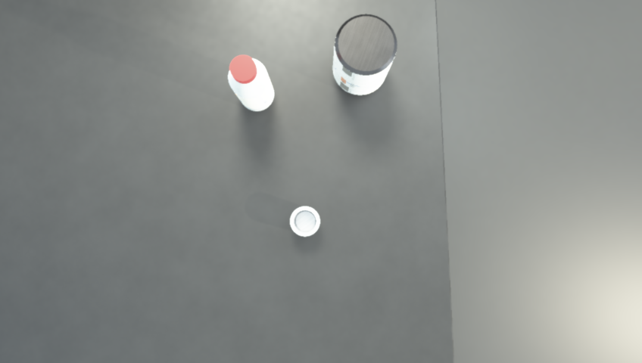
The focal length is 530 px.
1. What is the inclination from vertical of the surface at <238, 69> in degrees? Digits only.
90
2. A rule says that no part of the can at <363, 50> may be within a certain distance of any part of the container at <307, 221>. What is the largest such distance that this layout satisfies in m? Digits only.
0.166
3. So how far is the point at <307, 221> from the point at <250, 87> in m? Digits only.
0.199
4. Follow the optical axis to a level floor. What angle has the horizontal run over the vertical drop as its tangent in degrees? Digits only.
4
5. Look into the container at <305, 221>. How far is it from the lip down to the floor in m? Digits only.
0.023
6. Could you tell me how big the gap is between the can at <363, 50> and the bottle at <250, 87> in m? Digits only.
0.085
